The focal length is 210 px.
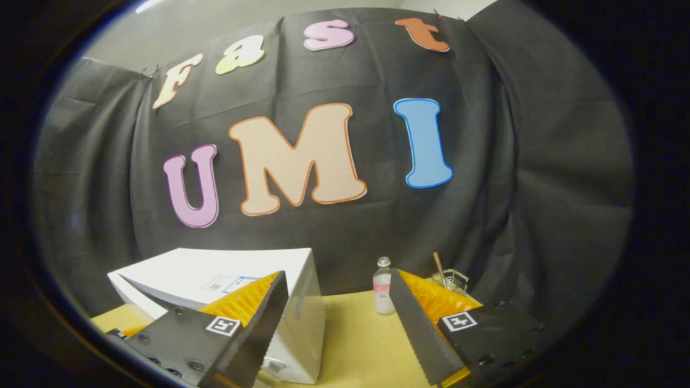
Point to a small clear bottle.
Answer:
(382, 286)

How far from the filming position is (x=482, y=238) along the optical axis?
22.69 inches

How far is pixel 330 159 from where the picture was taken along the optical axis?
0.526 m

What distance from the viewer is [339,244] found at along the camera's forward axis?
54.7 centimetres

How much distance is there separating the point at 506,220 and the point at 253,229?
871 mm

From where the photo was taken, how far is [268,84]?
523 mm

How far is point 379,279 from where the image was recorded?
0.429 metres

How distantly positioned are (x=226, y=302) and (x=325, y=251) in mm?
475

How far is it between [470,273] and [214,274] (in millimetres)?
787

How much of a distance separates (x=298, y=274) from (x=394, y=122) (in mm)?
488

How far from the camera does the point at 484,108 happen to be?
511mm

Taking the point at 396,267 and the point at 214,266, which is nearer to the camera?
the point at 214,266

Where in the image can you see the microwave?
[303,311]

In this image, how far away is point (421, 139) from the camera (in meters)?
0.526

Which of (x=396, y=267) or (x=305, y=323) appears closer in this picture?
(x=305, y=323)

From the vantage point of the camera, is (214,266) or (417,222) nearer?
(214,266)

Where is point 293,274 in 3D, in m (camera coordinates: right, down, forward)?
(-0.080, 0.145, 0.288)

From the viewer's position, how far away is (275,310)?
10.4 cm

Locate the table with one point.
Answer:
[360, 349]

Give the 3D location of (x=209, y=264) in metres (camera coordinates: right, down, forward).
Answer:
(-0.276, 0.167, 0.319)
